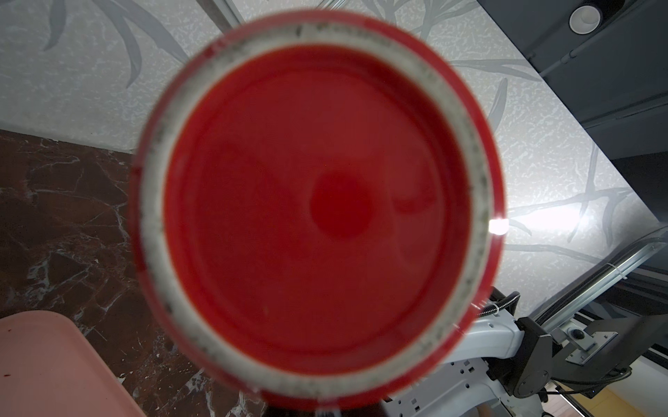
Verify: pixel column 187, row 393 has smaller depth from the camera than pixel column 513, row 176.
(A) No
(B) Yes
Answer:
(B) Yes
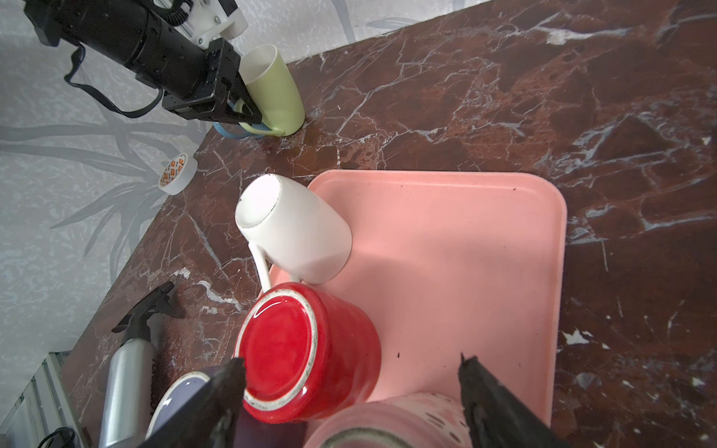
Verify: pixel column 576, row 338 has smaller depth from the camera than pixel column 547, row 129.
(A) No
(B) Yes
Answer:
(B) Yes
